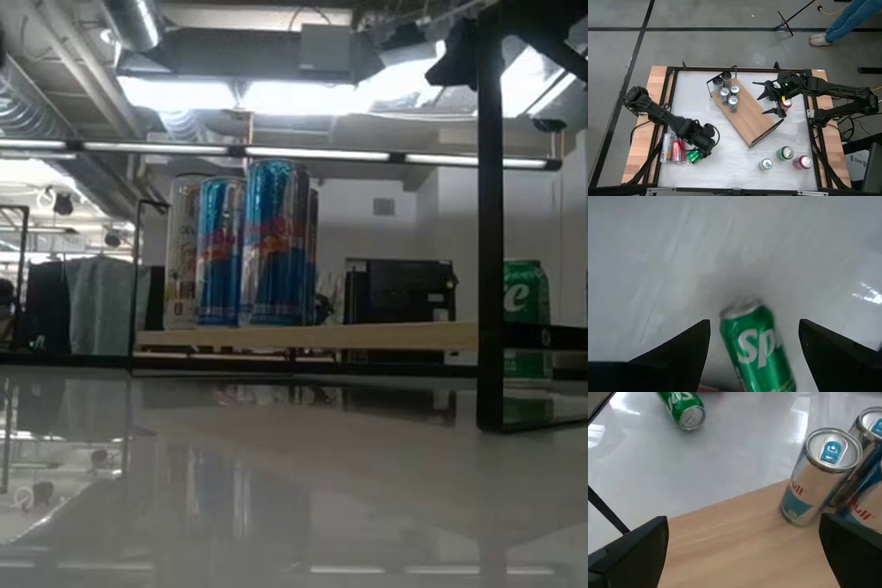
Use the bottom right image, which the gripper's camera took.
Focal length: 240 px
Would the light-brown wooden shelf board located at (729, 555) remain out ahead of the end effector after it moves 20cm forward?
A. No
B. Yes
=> A.
